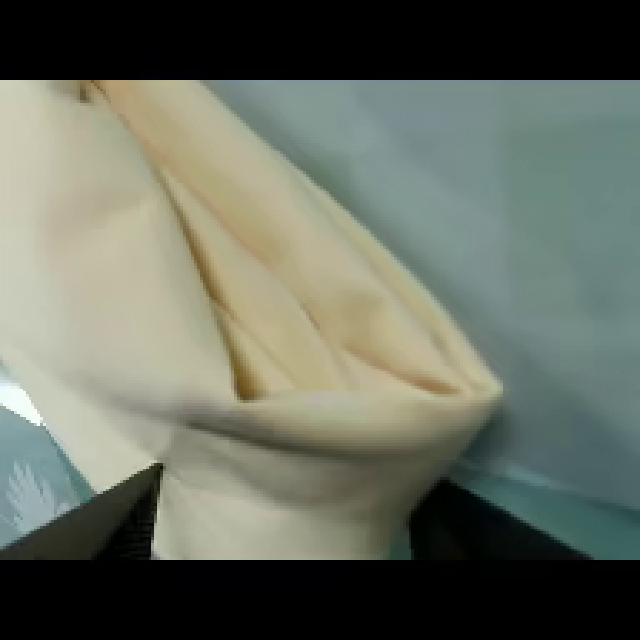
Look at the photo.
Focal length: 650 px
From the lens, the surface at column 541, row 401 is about 0.14 metres away.
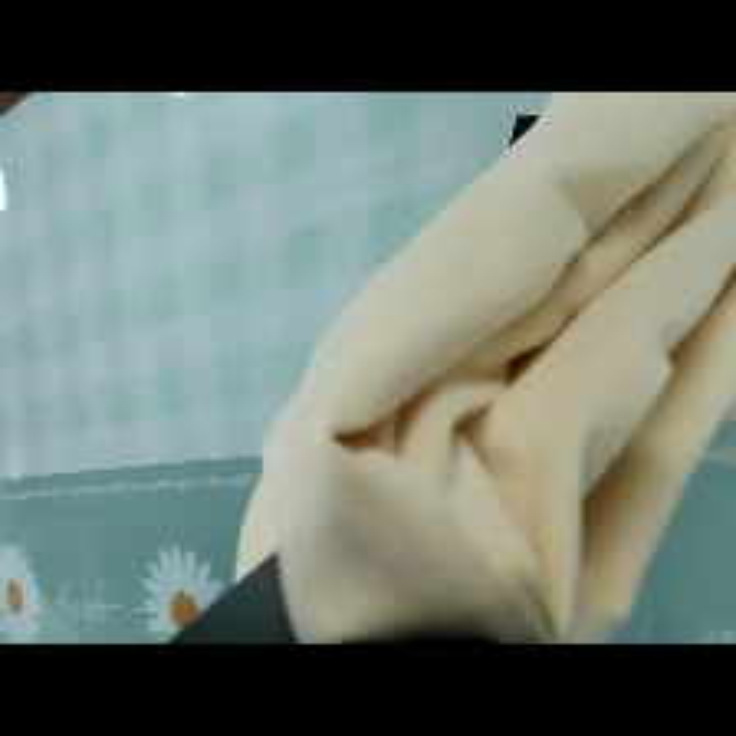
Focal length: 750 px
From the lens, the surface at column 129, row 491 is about 0.69 metres away.
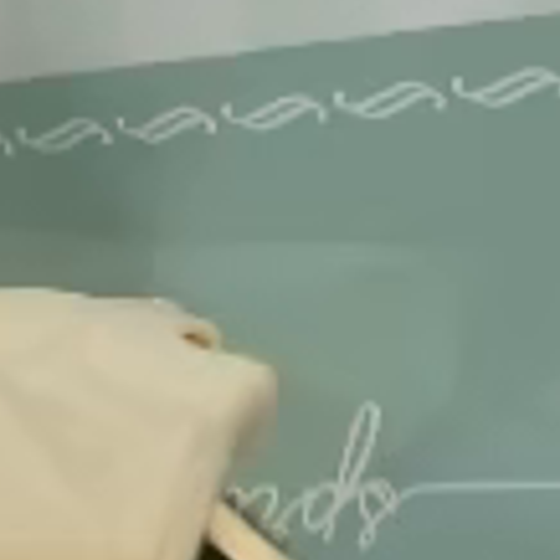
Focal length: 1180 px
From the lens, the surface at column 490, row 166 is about 0.36 metres away.
